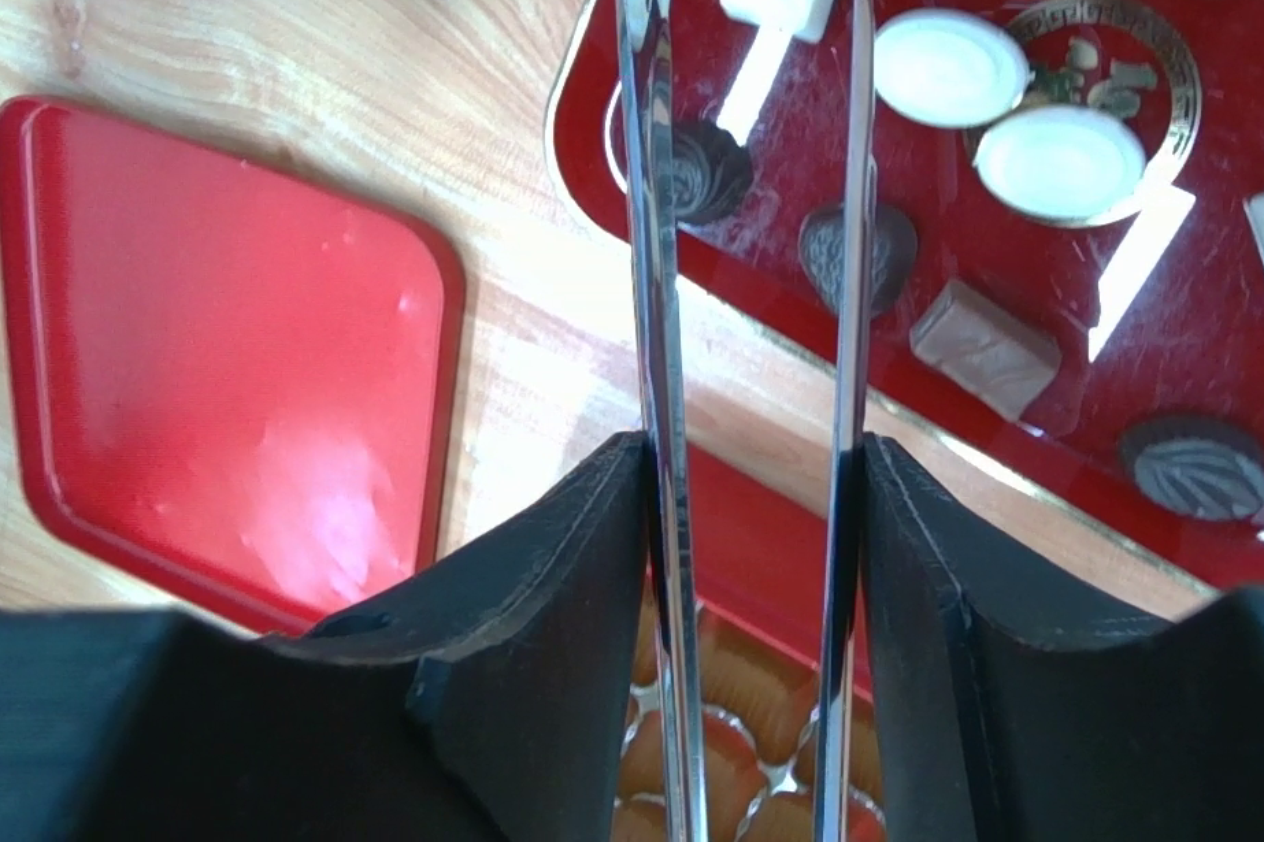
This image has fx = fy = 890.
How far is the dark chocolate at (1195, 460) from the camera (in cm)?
22.5
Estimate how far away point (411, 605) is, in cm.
7.6
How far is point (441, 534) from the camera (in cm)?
32.0
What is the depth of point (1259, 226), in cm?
20.8
